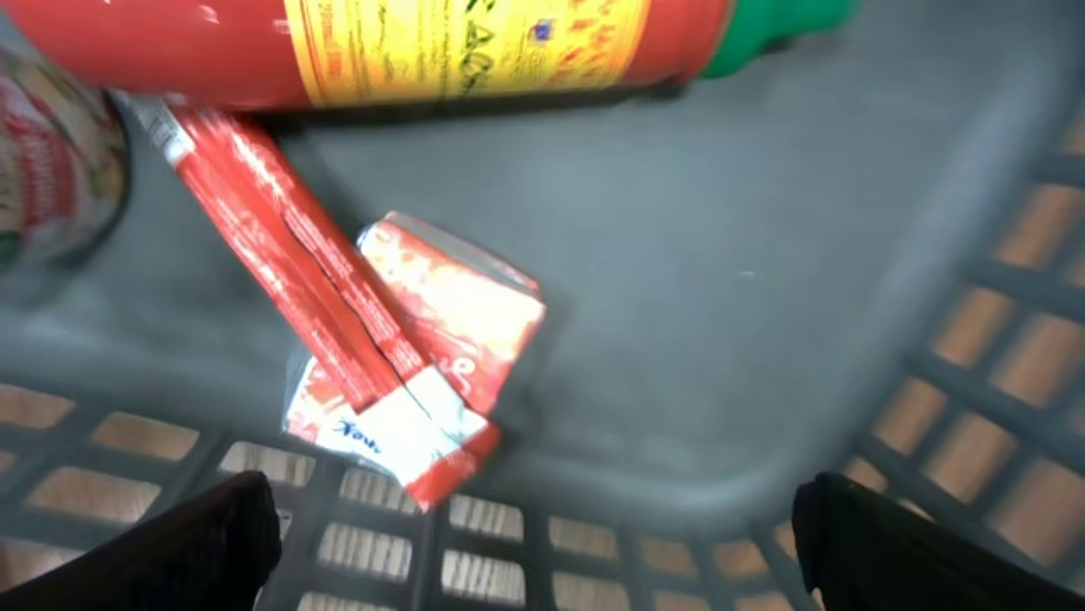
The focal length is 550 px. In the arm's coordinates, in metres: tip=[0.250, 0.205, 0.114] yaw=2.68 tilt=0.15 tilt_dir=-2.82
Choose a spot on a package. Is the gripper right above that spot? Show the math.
Package: at (468, 299)
Spot straight below the gripper: (514, 341)
Gap right in the image ≈ -0.013 m
Gap up in the image ≈ 0.013 m
Image right, in the arm's axes = (cos(yaw), sin(yaw)) = (cos(2.68), sin(2.68)) = (-0.895, 0.445)
Image up, in the arm's axes = (-sin(yaw), cos(yaw)) = (-0.445, -0.895)
Move = gap right × image right + gap up × image up = -0.013 × (-0.895, 0.445) + 0.013 × (-0.445, -0.895) = (0.006, -0.017) m
Goal = tip + move = (0.250, 0.205) + (0.006, -0.017) = (0.256, 0.188) m
Length of the move = √(0.006² + (-0.017)²) = 0.018 m
Lined up (within 0.02 m)? 0.018 < 0.02, so yes
